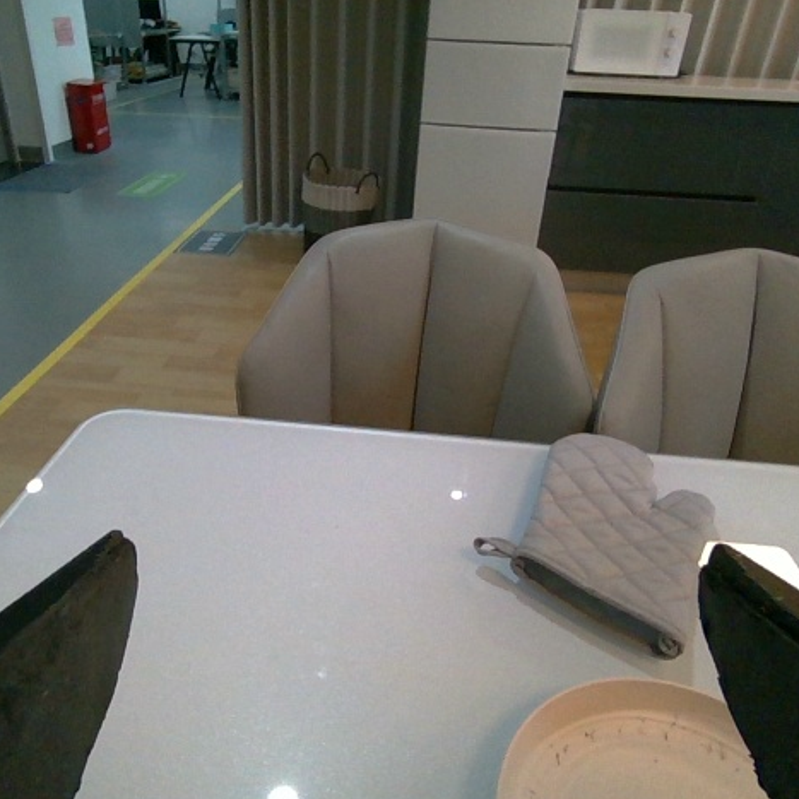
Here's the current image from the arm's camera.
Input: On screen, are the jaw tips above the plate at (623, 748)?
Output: Yes.
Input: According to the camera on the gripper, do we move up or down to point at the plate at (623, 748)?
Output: Down.
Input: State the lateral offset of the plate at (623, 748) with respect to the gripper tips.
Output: Right by 16.6 cm.
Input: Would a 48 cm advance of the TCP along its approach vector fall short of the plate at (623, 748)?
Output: No.
